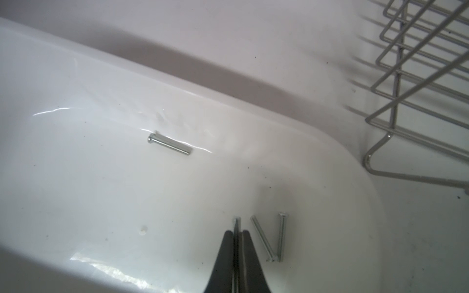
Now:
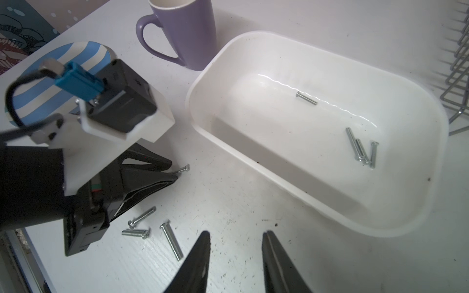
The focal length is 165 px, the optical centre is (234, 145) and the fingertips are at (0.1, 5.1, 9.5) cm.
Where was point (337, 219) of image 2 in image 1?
out of view
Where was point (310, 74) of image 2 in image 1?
[166, 109]
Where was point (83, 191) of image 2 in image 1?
out of view
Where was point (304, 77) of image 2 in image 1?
[157, 113]
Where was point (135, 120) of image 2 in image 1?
out of view
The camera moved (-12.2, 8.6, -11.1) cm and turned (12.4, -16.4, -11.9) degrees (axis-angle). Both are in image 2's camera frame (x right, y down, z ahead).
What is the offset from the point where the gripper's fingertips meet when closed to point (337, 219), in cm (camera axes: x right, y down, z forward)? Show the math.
Same point in image 1: out of view, so can't triangulate
Depth by eye ~ 13.6 cm
Right of the camera ~ 8.5 cm
Down from the camera ~ 5.8 cm
From the fingertips = (right, down, depth) - fingertips = (8.5, 5.8, 13.6) - (0.1, 5.1, 9.5) = (8.4, 0.7, 4.1) cm
Between the fingers? no
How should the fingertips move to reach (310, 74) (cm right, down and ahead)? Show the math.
Same point in image 1: (166, 109)
Lens distortion: small
Corrected for the turn = (166, 109) rotated by (-12.4, 16.4, 11.9) degrees = (222, 139)
Disparity in x = 222 - 310 = -88 px
Pixels from centre = 222 - 234 = -12 px
Depth = (focal length * move right - pixels from centre * move ahead) / disparity = (165 * (-12.2) - (-12) * (-11.1)) / (-88) = (-2013 - 133.2) / (-88) = -2146.2 / (-88) = 24.4 cm
Right of the camera ~ 11.2 cm
Down from the camera ~ -9.7 cm
From the fingertips = (right, down, depth) - fingertips = (11.2, -9.7, 24.4) - (0.1, 5.1, 9.5) = (11.1, -14.8, 14.9) cm
Between the fingers? no
